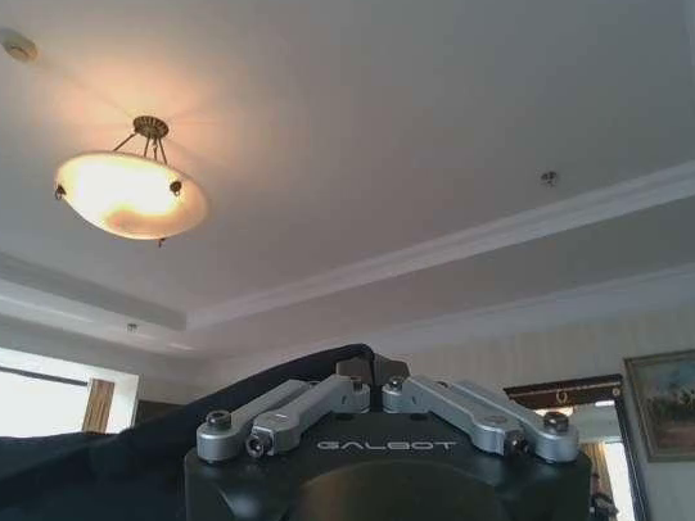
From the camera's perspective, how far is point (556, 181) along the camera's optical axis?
2439mm

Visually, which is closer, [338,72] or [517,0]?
[517,0]

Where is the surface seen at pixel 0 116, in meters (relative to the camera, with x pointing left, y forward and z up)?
(1.437, 2.051, 0.599)

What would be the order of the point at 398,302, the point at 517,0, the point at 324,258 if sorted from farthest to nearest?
the point at 398,302 → the point at 324,258 → the point at 517,0

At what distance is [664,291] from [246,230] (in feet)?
8.41

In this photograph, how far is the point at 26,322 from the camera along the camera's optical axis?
13.566 feet

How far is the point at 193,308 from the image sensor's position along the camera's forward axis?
4.09 meters

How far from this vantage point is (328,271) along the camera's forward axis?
11.186ft

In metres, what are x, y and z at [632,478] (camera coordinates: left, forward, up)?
(-1.606, 2.834, -1.228)

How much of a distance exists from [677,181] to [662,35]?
92.0cm

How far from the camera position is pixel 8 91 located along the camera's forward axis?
6.306ft

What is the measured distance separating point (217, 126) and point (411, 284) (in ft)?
5.55

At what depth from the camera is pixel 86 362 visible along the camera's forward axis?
4436 millimetres

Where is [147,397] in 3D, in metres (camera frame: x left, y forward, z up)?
(1.908, 4.781, -1.305)

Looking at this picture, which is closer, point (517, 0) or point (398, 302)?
point (517, 0)

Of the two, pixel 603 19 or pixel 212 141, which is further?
pixel 212 141

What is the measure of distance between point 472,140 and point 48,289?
2993mm

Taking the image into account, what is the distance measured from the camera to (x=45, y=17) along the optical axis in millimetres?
1620

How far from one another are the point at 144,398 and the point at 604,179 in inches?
169.18

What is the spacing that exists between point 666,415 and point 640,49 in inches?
83.81

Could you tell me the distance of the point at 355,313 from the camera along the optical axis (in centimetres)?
382.6

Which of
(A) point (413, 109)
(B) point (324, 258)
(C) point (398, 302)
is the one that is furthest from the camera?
(C) point (398, 302)

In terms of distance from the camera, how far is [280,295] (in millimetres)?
3666
